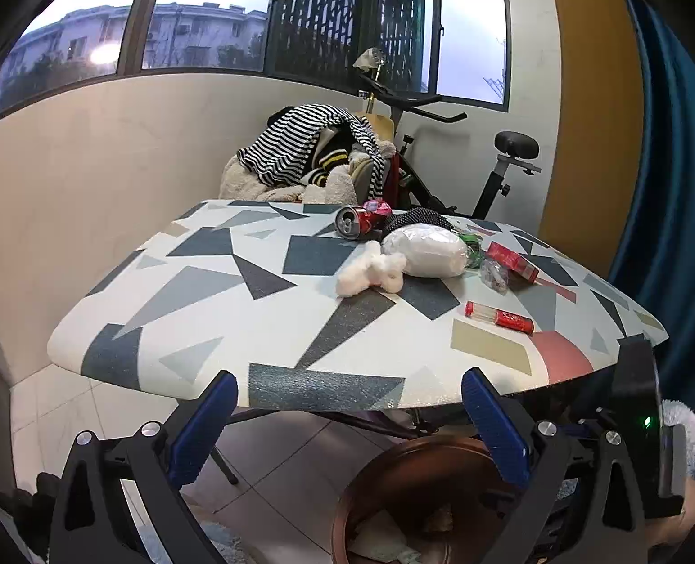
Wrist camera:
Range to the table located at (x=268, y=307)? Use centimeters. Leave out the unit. 26.8
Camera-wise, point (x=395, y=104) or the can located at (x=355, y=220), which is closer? can located at (x=355, y=220)
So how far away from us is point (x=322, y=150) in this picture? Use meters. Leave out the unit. 0.894
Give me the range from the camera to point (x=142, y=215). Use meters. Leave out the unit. 0.831
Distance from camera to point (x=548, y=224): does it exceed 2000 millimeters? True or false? False.
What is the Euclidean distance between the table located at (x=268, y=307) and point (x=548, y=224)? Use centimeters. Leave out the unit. 85.2
